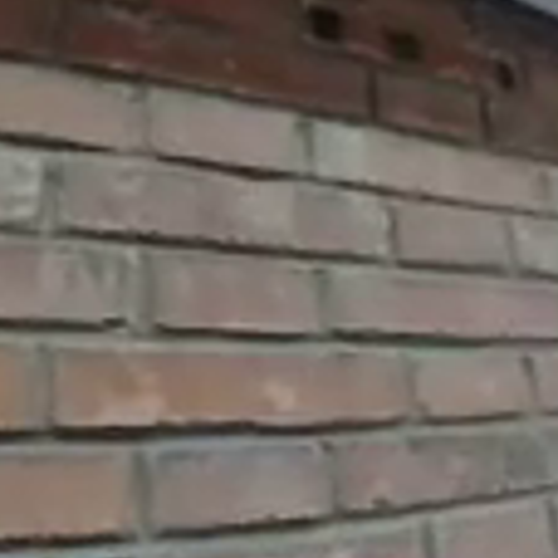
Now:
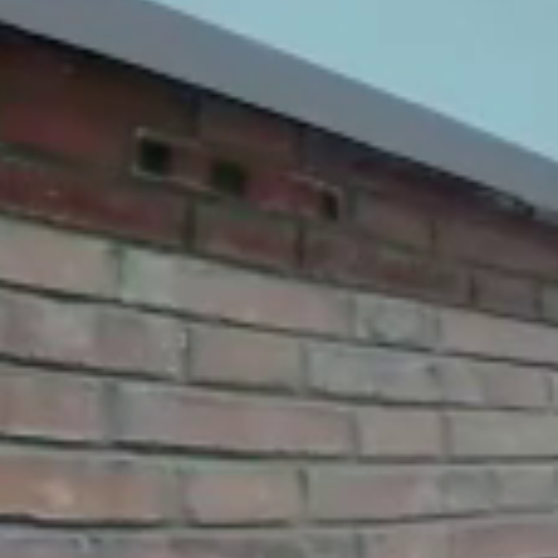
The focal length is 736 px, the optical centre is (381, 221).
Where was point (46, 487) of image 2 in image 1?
[266, 387]
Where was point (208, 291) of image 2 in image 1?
[403, 165]
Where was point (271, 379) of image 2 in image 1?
[482, 257]
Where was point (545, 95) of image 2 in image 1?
out of view
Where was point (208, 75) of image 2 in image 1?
out of view
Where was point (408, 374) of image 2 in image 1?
out of view
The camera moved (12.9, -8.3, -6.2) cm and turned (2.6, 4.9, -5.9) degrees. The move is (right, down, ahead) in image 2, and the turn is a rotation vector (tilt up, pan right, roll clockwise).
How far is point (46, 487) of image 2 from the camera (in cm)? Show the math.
In image 1: (266, 387)
Lens distortion: too large to triangulate
Estimated depth ≈ 51.5 cm
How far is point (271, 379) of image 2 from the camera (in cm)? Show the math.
In image 1: (482, 257)
Lens distortion: small
With the camera's turn undone = (482, 257) rotated by (-2.6, -4.9, 5.9) degrees = (413, 297)
Shift in x = 413 − 271 = 142 px
Pixels from centre = 413 − 381 = 32 px
Depth = (focal length × move right − pixels from centre × move ahead) ÷ shift = (736 × 12.9 − 32 × (-6.2)) ÷ 142 = (9494.4 − (-198.4)) ÷ 142 = 9692.8 ÷ 142 = 68.3 cm
